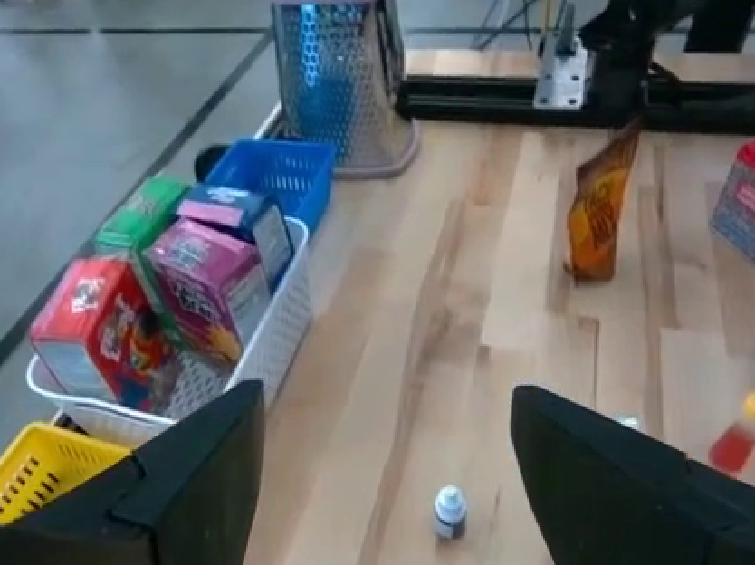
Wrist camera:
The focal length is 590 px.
(1) To retreat from the perforated white basket @ (116, 424), should a gripper at the image's centre head right or left in the picture?
Solution: right
(2) Nudging the pink Raisin Bran box @ (209, 268) so it sits further from the image's vertical centre line means moving it which way, right or left?
Solution: left
